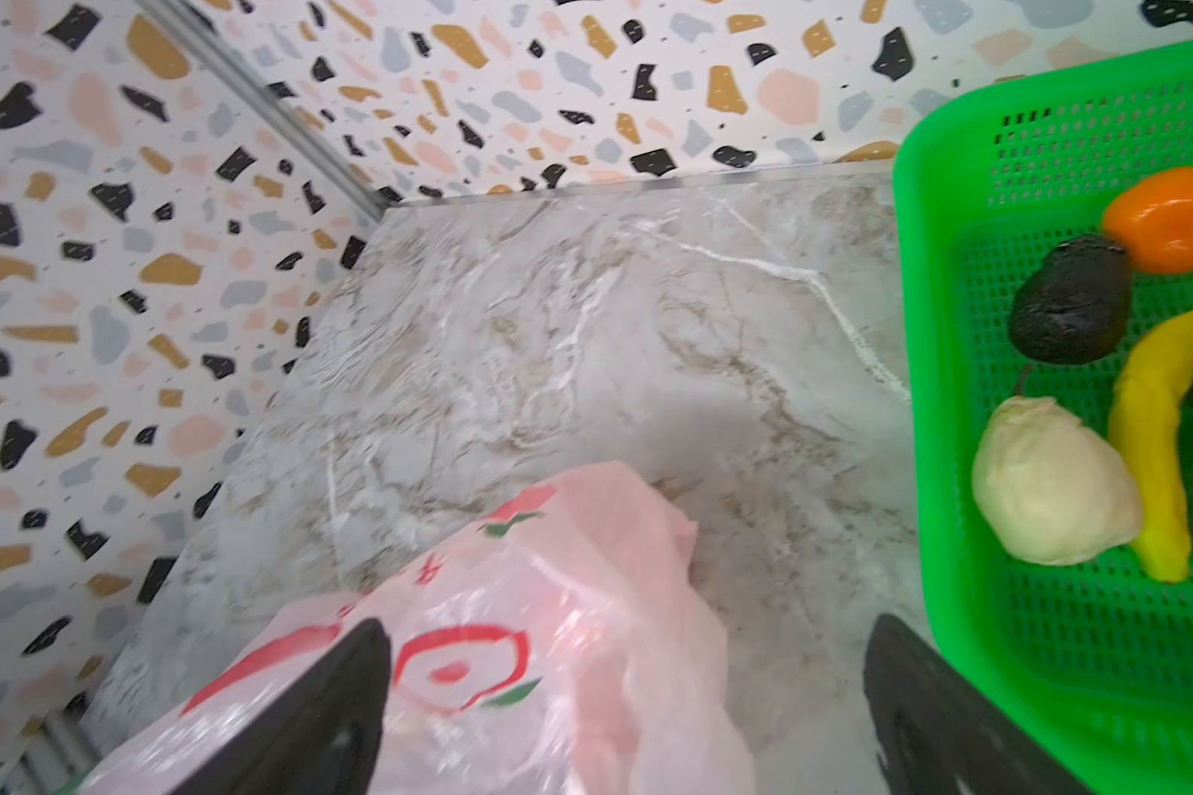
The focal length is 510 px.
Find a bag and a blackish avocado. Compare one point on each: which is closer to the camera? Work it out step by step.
Bag: pixel (557, 683), depth ~ 22.4 cm
Blackish avocado: pixel (1071, 302), depth ~ 29.9 cm
Comparison: 22.4 < 29.9
Answer: bag
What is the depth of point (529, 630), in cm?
22.8
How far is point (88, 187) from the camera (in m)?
0.589
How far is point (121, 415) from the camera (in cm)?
63.0
